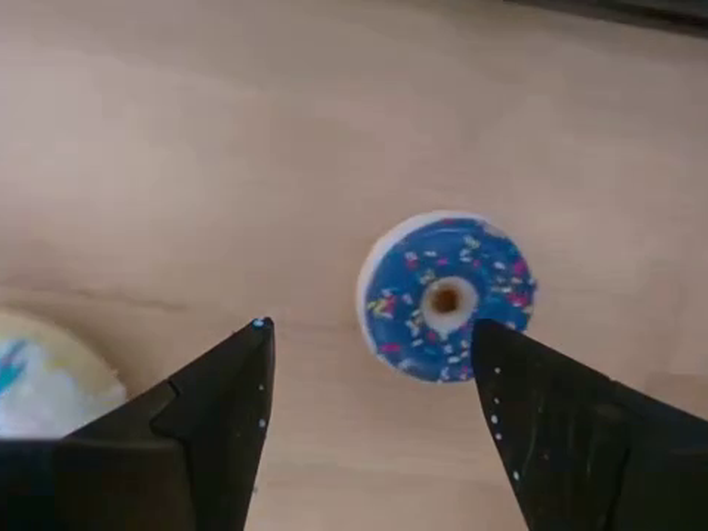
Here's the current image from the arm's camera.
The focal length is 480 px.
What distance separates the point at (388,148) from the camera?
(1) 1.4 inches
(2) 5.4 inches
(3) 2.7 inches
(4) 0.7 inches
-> (2)
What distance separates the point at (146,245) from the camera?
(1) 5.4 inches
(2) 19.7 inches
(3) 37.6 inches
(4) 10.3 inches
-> (1)
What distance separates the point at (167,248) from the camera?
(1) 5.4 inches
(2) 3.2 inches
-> (1)
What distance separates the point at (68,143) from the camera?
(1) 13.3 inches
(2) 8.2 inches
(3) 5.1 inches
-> (3)
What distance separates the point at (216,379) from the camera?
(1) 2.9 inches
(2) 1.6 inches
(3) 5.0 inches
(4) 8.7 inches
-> (1)
